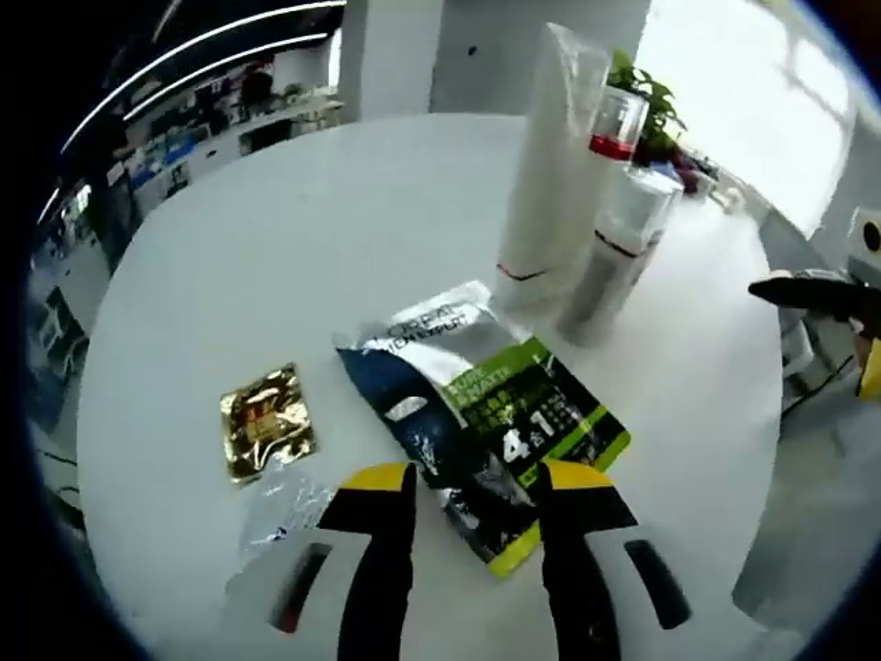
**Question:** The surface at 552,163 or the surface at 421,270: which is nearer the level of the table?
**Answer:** surface at 421,270

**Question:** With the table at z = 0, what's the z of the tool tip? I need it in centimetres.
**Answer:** 1.8

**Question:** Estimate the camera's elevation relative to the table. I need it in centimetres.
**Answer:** 14.6

